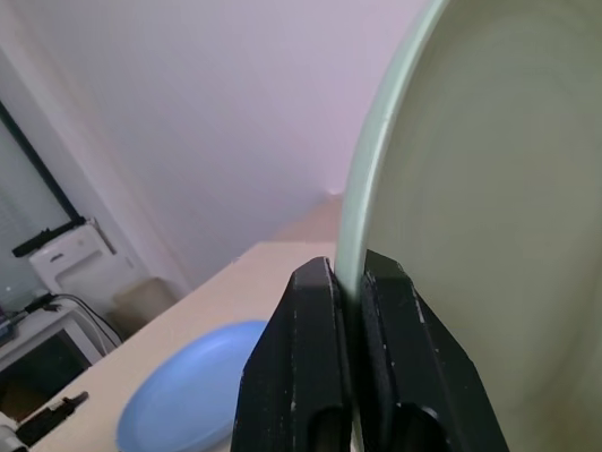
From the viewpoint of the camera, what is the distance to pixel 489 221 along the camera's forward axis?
0.130 m

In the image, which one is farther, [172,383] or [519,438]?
[172,383]

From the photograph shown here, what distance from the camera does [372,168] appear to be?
0.251ft

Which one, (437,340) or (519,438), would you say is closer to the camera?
(437,340)

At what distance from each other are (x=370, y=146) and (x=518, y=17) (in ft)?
0.249

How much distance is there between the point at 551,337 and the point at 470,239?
65 millimetres

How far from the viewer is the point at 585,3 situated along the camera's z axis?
132 mm

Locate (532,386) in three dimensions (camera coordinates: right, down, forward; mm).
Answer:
(81, 56, 154)

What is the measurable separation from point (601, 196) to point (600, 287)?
35 millimetres

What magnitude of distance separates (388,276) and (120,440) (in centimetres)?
45.3

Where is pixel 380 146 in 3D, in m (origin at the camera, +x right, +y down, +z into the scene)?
(0.014, -0.013, 0.076)

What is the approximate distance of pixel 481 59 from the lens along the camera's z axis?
0.117 m

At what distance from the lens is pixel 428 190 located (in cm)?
11.4

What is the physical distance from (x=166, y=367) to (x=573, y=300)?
1.546ft

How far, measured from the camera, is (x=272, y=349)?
0.067 m

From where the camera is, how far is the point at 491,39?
117 millimetres

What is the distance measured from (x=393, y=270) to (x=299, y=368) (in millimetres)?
26

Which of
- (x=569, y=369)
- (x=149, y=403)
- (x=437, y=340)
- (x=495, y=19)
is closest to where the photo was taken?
(x=437, y=340)

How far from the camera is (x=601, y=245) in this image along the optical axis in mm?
169

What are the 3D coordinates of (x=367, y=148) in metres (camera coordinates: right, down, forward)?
(0.011, -0.013, 0.078)

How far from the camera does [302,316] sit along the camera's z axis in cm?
6.9

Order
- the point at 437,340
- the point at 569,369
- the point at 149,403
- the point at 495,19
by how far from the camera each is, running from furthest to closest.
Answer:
the point at 149,403 → the point at 569,369 → the point at 495,19 → the point at 437,340

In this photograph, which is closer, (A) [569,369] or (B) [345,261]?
(B) [345,261]
